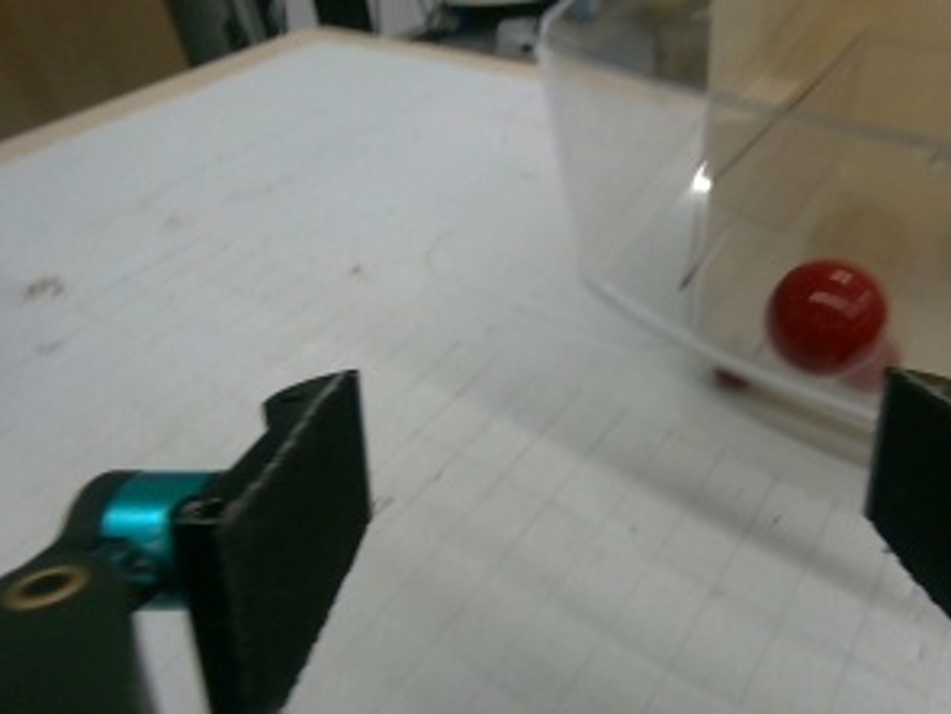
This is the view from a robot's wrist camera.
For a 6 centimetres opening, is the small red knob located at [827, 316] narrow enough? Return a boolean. true
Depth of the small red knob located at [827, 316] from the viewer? roughly 7.3 inches
